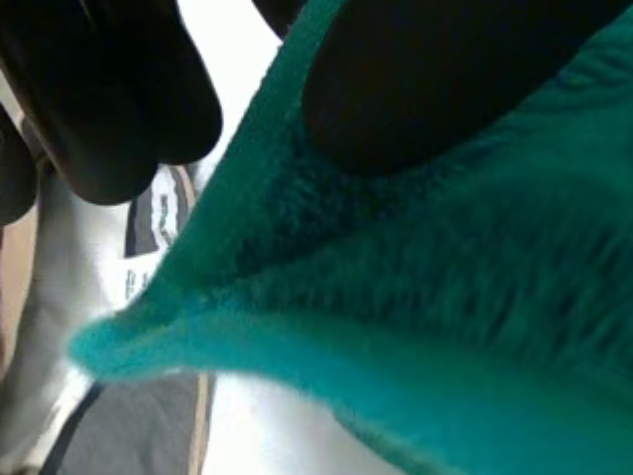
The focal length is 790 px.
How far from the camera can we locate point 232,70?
1.117ft

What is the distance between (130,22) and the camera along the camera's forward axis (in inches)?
5.73

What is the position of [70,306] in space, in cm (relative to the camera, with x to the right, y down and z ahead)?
(-8.8, 2.5, 27.4)

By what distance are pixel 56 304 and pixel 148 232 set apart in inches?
1.67

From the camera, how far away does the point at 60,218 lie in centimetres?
28.7

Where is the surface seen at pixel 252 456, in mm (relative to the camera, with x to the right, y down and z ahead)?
(-18, 60, 217)

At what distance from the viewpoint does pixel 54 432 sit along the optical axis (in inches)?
9.35

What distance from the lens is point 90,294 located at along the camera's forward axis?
0.276 meters

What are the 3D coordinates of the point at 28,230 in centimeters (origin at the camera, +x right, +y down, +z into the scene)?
(-9.7, -0.2, 25.3)

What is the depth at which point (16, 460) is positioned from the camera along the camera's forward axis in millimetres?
233

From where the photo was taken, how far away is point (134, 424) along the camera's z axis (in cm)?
23.8

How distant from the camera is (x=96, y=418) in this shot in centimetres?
24.0

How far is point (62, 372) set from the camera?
0.259m
